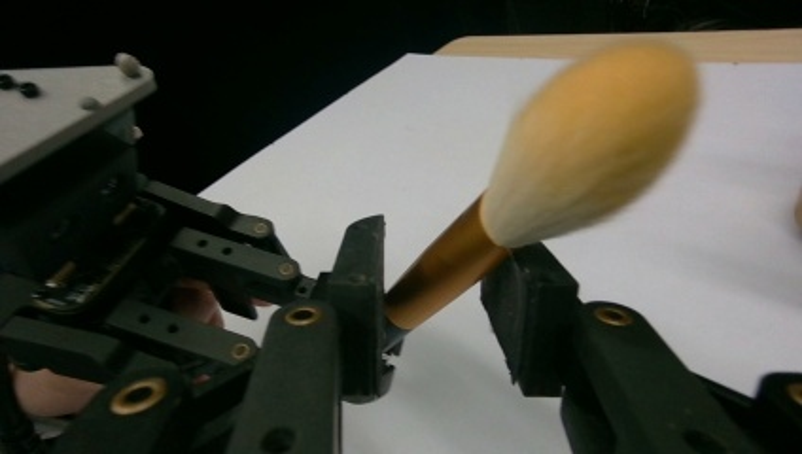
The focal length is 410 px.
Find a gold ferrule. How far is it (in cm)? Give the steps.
Position in the image: (464, 256)
Opposite edges: (427, 250), (464, 291)
Apparent span = sqrt((464 - 427)^2 + (291 - 250)^2) = 55 px
Actual span ≈ 1.2 cm
Distance from the camera = focal length * actual span / apparent span = 410 * 1.2 / 55 = 8.9 cm
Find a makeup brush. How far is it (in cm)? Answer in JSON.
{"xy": [596, 133], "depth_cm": 5.2}
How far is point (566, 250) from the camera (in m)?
0.238
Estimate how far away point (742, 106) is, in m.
0.276
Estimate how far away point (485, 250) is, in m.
0.083
